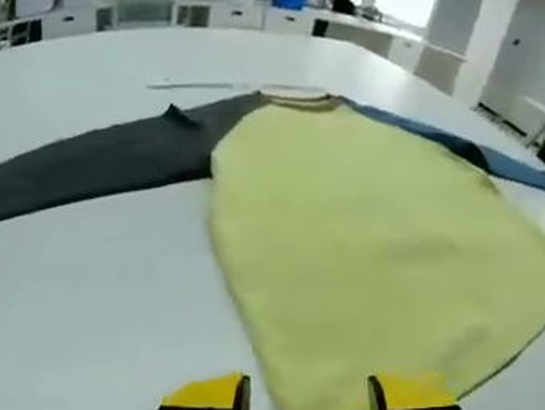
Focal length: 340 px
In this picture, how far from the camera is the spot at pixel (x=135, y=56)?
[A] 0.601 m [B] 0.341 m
A
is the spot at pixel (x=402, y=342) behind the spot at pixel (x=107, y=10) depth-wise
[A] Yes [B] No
B
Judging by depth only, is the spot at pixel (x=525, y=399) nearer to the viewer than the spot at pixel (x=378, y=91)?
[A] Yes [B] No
A
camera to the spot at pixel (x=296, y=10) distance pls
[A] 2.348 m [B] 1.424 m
A
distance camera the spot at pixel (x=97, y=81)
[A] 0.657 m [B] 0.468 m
B
